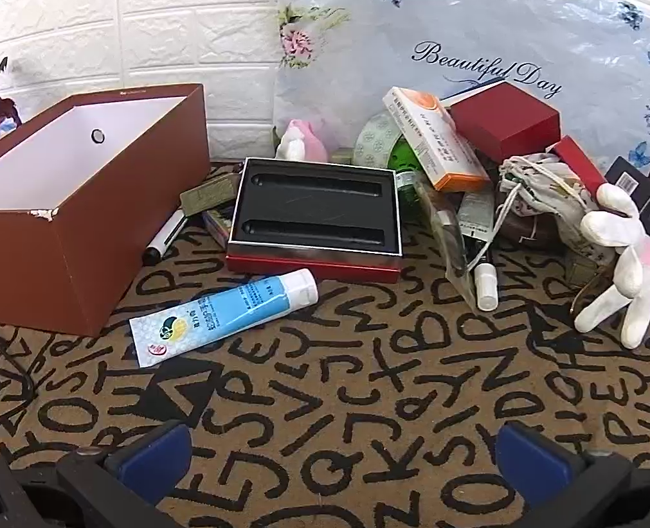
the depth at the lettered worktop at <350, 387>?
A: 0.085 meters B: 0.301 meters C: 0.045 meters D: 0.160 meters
B
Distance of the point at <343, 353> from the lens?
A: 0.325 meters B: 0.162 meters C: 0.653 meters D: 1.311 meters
A
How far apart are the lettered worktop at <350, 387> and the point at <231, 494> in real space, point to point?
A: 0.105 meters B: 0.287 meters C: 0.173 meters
A
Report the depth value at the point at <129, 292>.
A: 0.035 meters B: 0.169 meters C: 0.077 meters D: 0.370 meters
D
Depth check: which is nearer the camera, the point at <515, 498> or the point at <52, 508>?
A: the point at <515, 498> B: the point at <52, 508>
B
